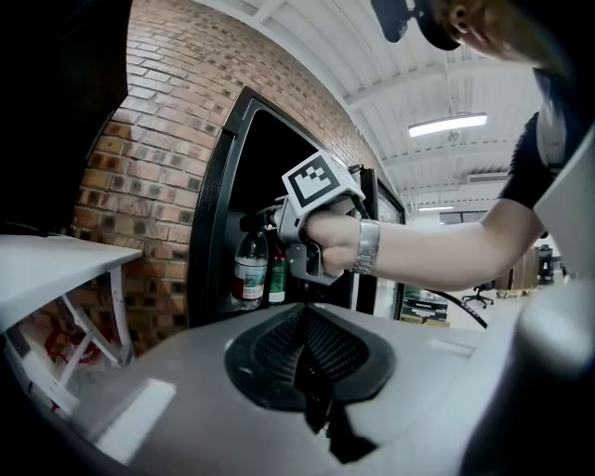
Q1. Tell me the distance from the viewpoint to pixel (343, 144). No need to be exact.
A1. About 118 centimeters from the camera.

Q2. Which one is less deep in the scene, the green bottle near (279, 274) or pixel (212, 226)?
A2. I'd say pixel (212, 226).

Q3. In this picture, how far from the camera is pixel (209, 167)? No need to be exact.
A3. Around 13 centimeters.

Q4. Which one is less deep in the scene, pixel (414, 150) or pixel (359, 157)?
A4. Pixel (359, 157) is the nearer one.

Q5. In this picture, how far from the camera is pixel (405, 139)? No need to be exact.
A5. Maybe 194 centimeters.

Q6. Camera-to-pixel (403, 185) range? No need to be exact.
A6. 335 centimeters.

Q7. Estimate how far the green bottle near (279, 274) lies from pixel (405, 139) in the physical scene. No need to be exact.
A7. Roughly 320 centimeters in a straight line.

